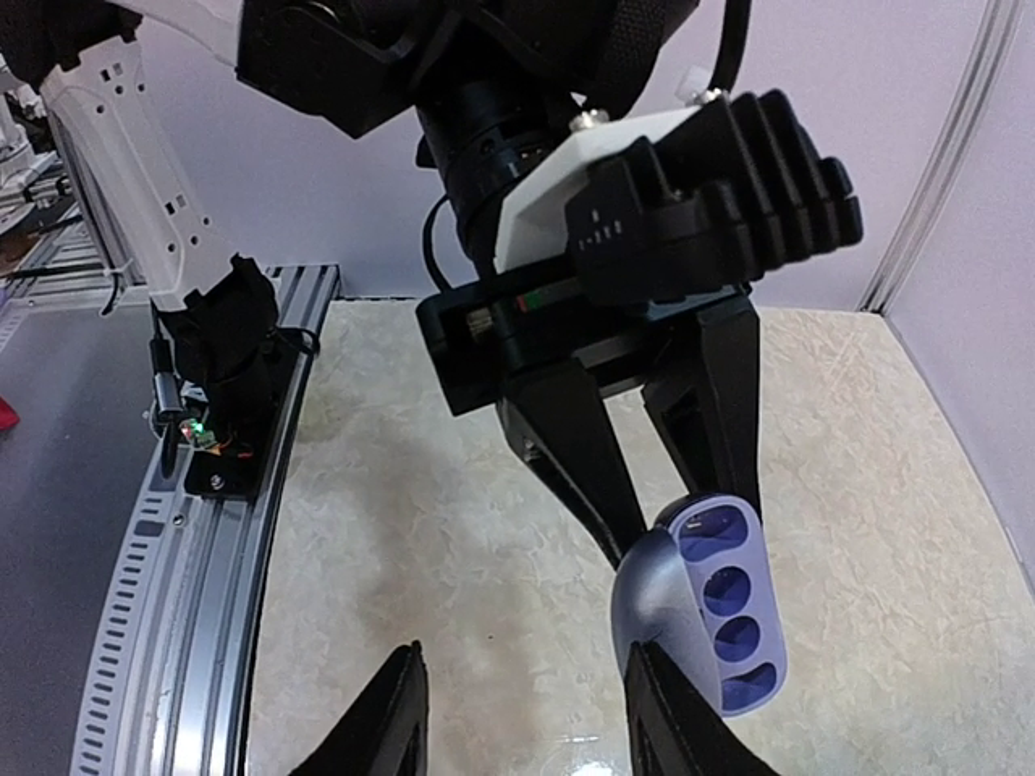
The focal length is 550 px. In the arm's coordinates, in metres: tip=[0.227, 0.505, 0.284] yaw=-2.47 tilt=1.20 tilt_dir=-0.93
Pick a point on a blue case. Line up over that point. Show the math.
Blue case: pixel (720, 613)
Spot straight below the gripper: (497, 769)
Gap right in the picture ≈ 0.051 m
Gap up in the picture ≈ 0.017 m
Picture right, in the arm's axes = (cos(yaw), sin(yaw)) = (cos(-2.47), sin(-2.47)) = (-0.783, -0.622)
Picture up, in the arm's axes = (-sin(yaw), cos(yaw)) = (0.622, -0.783)
Move = gap right · picture right + gap up · picture up = 0.051 · (-0.783, -0.622) + 0.017 · (0.622, -0.783) = (-0.029, -0.045) m
Target = tip + move = (0.227, 0.505) + (-0.029, -0.045) = (0.198, 0.460) m
Distance to move = √((-0.029)² + (-0.045)²) = 0.054 m
Lined up already (within 0.02 m)? 0.054 ≥ 0.02, so no
